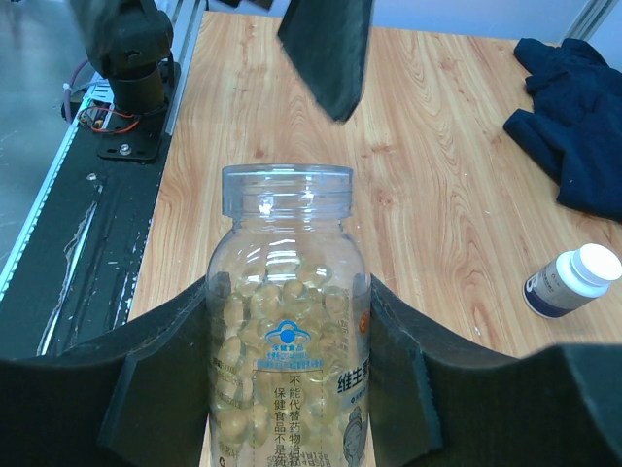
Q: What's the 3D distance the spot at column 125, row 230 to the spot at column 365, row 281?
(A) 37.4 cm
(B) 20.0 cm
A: A
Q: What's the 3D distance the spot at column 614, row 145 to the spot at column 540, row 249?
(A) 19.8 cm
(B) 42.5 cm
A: A
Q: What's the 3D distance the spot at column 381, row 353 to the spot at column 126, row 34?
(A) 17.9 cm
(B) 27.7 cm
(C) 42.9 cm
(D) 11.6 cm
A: C
